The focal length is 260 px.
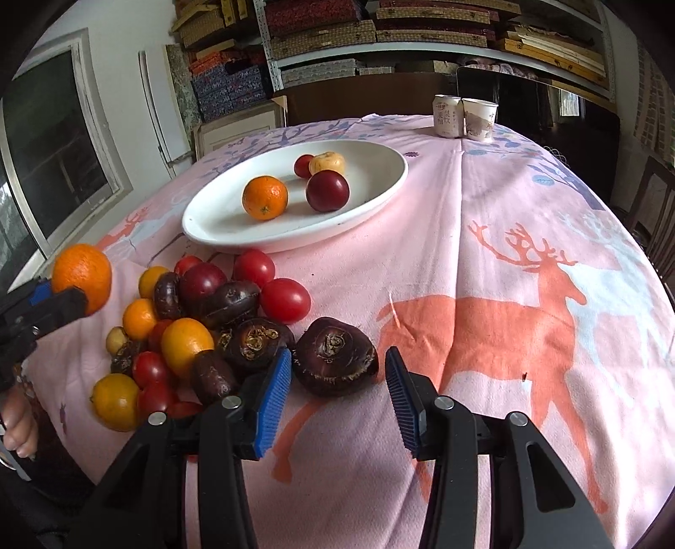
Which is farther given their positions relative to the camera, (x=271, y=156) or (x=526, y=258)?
(x=271, y=156)

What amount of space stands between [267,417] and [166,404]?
0.246 feet

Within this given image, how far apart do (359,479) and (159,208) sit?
0.516 m

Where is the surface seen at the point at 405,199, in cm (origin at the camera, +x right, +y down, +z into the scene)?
(6.9, -9.1, 25.3)

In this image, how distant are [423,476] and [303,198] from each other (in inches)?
10.92

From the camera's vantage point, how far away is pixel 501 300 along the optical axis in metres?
0.147

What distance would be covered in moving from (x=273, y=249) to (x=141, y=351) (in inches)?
5.01

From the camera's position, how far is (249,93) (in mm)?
1154

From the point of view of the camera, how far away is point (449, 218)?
0.219 m

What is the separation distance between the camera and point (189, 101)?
1.149 m

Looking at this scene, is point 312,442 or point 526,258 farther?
point 526,258

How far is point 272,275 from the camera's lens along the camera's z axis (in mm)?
184

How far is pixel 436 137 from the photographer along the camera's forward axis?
427 mm

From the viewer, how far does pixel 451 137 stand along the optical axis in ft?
1.394

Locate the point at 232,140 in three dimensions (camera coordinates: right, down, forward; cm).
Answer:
(-61.7, -85.1, 123.4)

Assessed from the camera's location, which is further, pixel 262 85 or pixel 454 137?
pixel 262 85

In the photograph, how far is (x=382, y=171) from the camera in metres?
0.275
